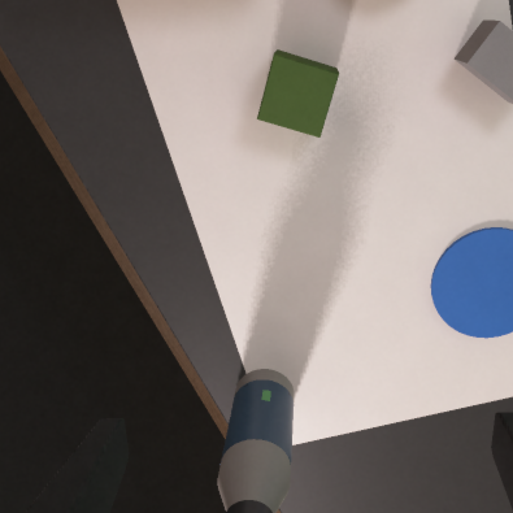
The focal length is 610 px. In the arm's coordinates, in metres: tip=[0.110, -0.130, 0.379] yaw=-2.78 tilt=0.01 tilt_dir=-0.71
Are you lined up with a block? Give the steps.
Block: pixel (505, 62)
Where the gripper would land: (311, 124)
Offset right in the picture ≈ 0.116 m
Offset up in the picture ≈ 0.044 m
Picture right, in the arm's axes = (cos(yaw), sin(yaw)) = (cos(-2.78), sin(-2.78)) = (-0.935, -0.354)
Picture up, in the arm's axes = (-sin(yaw), cos(yaw)) = (0.354, -0.935)
Move = offset right * picture right + offset up * picture up = 0.116 * (-0.935, -0.354) + 0.044 * (0.354, -0.935) = (-0.093, -0.082) m
Target = tip + move = (0.110, -0.130) + (-0.093, -0.082) = (0.017, -0.212) m
Length of the move = sqrt((-0.093)^2 + (-0.082)^2) = 0.124 m
Lined up (within 0.02 m)? 0.124 >= 0.02, so no
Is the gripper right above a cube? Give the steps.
Cube: pixel (298, 94)
Where the gripper would land: (311, 124)
Offset right in the picture ≈ -0.008 m
Offset up in the picture ≈ 0.026 m
Picture right, in the arm's axes = (cos(yaw), sin(yaw)) = (cos(-2.78), sin(-2.78)) = (-0.935, -0.354)
Picture up, in the arm's axes = (-sin(yaw), cos(yaw)) = (0.354, -0.935)
Move = offset right * picture right + offset up * picture up = -0.008 * (-0.935, -0.354) + 0.026 * (0.354, -0.935) = (0.017, -0.021) m
Target = tip + move = (0.110, -0.130) + (0.017, -0.021) = (0.127, -0.151) m
Length of the move = sqrt(0.017^2 + (-0.021)^2) = 0.027 m
Lined up (within 0.02 m)? 0.027 >= 0.02, so no
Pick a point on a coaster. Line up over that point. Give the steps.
Coaster: pixel (490, 282)
Where the gripper would land: (311, 124)
Offset right in the picture ≈ 0.131 m
Offset up in the picture ≈ -0.116 m
Picture right, in the arm's axes = (cos(yaw), sin(yaw)) = (cos(-2.78), sin(-2.78)) = (-0.935, -0.354)
Picture up, in the arm's axes = (-sin(yaw), cos(yaw)) = (0.354, -0.935)
Move = offset right * picture right + offset up * picture up = 0.131 * (-0.935, -0.354) + (-0.116) * (0.354, -0.935) = (-0.164, 0.062) m
Target = tip + move = (0.110, -0.130) + (-0.164, 0.062) = (-0.054, -0.068) m
Length of the move = sqrt((-0.164)^2 + 0.062^2) = 0.175 m
Already lined up (within 0.02 m)? 0.175 >= 0.02, so no
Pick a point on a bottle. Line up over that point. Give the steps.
Bottle: pixel (256, 460)
Where the gripper would land: (311, 124)
Offset right in the picture ≈ -0.036 m
Offset up in the picture ≈ -0.193 m
Picture right, in the arm's axes = (cos(yaw), sin(yaw)) = (cos(-2.78), sin(-2.78)) = (-0.935, -0.354)
Picture up, in the arm's axes = (-sin(yaw), cos(yaw)) = (0.354, -0.935)
Move = offset right * picture right + offset up * picture up = -0.036 * (-0.935, -0.354) + (-0.193) * (0.354, -0.935) = (-0.035, 0.193) m
Target = tip + move = (0.110, -0.130) + (-0.035, 0.193) = (0.075, 0.063) m
Length of the move = sqrt((-0.035)^2 + 0.193^2) = 0.196 m
Already lined up (within 0.02 m)? 0.196 >= 0.02, so no
